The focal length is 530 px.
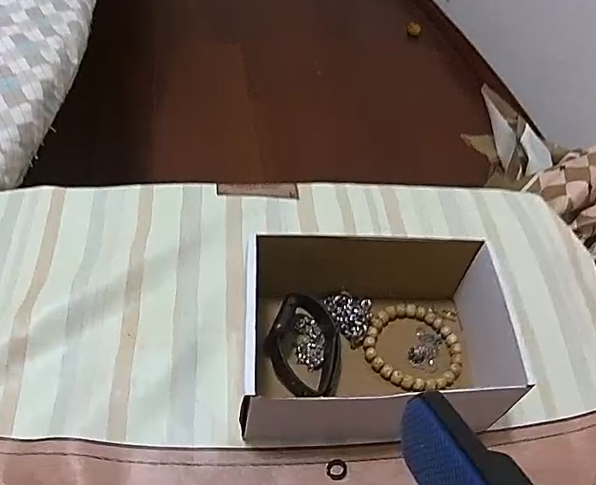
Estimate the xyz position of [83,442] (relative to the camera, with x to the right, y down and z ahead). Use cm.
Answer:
(-13.3, 13.1, 30.5)

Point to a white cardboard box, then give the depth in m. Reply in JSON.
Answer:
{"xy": [385, 414], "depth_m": 0.301}

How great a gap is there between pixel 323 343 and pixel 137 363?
133mm

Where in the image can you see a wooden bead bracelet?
[412, 350]

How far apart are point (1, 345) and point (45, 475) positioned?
10.8cm

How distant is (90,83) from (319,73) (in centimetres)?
64.0

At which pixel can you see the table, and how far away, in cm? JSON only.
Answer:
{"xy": [90, 310], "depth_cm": 37.1}

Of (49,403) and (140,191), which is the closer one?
(49,403)

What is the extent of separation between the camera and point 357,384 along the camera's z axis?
36.3 centimetres

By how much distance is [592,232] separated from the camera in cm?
78.1

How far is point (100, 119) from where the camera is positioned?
122.1 cm

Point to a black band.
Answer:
[298,344]

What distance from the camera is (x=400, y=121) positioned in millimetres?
1349

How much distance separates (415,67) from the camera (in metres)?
1.549

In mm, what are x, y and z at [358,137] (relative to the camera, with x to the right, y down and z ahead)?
(152, -253, 1280)

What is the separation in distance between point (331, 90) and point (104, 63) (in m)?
0.653

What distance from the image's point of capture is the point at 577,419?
36.1 cm

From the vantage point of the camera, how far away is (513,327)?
0.327 meters

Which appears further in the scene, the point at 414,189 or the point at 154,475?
the point at 414,189

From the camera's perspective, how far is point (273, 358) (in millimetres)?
361

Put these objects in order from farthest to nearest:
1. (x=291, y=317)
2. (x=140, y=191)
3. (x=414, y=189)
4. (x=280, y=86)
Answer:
(x=280, y=86) > (x=414, y=189) > (x=140, y=191) > (x=291, y=317)
